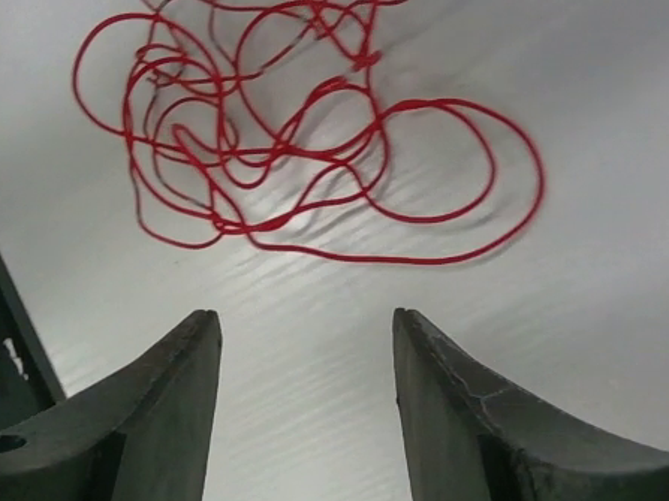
Operator: Is the surface at (78,202) in excess of 60 centimetres from the lens?
Robot: No.
Operator: what's the real distance the surface at (431,331) to the surface at (207,8)
Robot: About 16 centimetres apart.
Operator: Straight-line distance, the surface at (279,226) to the surface at (611,461)?
Robot: That's roughly 17 centimetres.
Operator: the depth at the surface at (479,465)?
Robot: Estimated at 7 centimetres.
